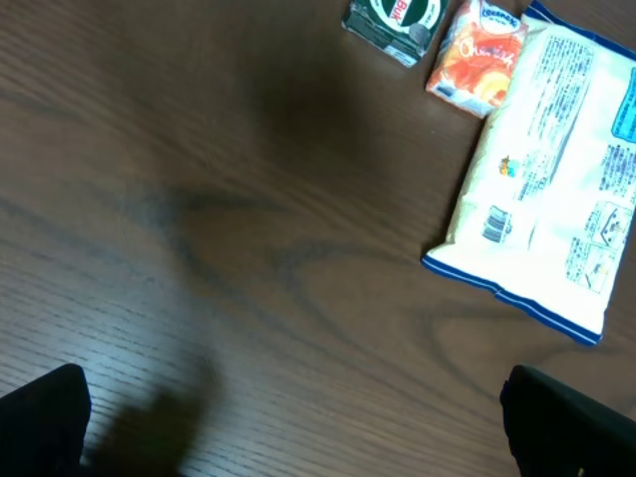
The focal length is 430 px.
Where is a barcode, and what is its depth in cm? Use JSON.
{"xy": [498, 221], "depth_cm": 29.5}
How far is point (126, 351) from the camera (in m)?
0.260
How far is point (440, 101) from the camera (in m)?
0.325
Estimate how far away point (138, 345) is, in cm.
26.2
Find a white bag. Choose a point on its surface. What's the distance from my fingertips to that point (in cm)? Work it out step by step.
Where the fingertips would meet: pixel (286, 391), depth: about 9.5 cm
White bag: pixel (561, 172), depth: about 29.8 cm
Ahead = object depth - fingertip depth = 29.8 - 9.5 = 20.3 cm
Right of the fingertips: about 19.0 cm
Down from the fingertips: about -8.0 cm
Total distance = sqrt(ahead^2 + right^2 + down^2) = sqrt(20.3^2 + 19.0^2 + (-8.0)^2) = 28.9 cm
